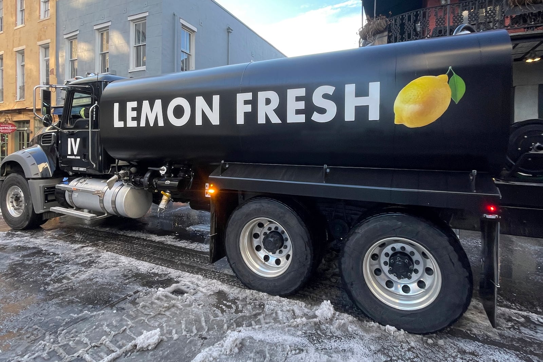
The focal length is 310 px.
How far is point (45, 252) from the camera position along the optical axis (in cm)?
507

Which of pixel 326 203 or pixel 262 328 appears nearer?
pixel 262 328

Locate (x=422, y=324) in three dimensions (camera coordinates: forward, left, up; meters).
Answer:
(2.81, -1.36, -1.30)

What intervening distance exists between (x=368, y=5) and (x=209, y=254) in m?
11.5

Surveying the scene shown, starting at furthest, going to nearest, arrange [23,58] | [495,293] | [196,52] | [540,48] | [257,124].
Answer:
[23,58] > [196,52] > [540,48] > [257,124] > [495,293]

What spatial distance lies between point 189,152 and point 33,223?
4512 mm

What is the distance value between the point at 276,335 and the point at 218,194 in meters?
1.78

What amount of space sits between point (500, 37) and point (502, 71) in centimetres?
31

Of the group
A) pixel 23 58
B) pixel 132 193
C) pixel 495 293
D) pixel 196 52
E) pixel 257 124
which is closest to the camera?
pixel 495 293

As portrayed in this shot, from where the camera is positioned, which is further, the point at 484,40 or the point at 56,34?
the point at 56,34

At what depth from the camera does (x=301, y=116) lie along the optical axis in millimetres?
3271

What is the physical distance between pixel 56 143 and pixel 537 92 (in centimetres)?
1197

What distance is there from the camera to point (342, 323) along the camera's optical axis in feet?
9.96

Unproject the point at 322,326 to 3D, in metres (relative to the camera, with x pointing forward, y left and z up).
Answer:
(3.02, -0.49, -1.42)

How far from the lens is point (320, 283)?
3.96m

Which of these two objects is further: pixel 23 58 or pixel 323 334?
pixel 23 58

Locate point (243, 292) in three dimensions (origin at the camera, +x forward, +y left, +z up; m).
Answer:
(3.66, 0.33, -1.32)

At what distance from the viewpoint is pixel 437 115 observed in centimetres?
275

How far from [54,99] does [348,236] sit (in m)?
19.3

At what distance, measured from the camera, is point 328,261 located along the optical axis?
469cm

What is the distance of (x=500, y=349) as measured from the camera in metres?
2.66

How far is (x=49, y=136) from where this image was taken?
247 inches

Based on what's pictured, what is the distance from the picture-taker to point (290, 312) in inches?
127
